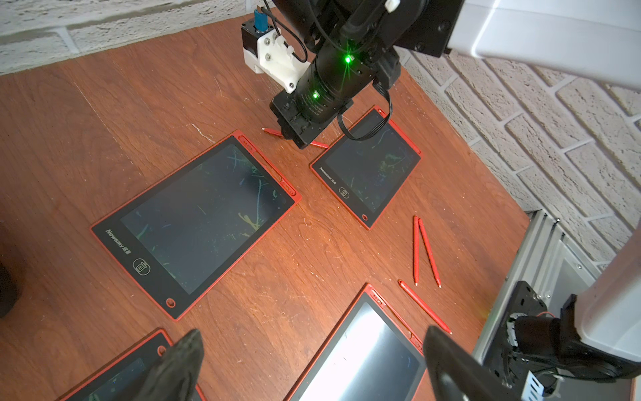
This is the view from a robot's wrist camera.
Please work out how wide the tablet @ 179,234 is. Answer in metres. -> Roughly 0.142 m.
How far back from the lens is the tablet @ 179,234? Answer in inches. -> Depth: 11.2 in.
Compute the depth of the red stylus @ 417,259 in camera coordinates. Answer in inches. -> It's about 15.0 in away.
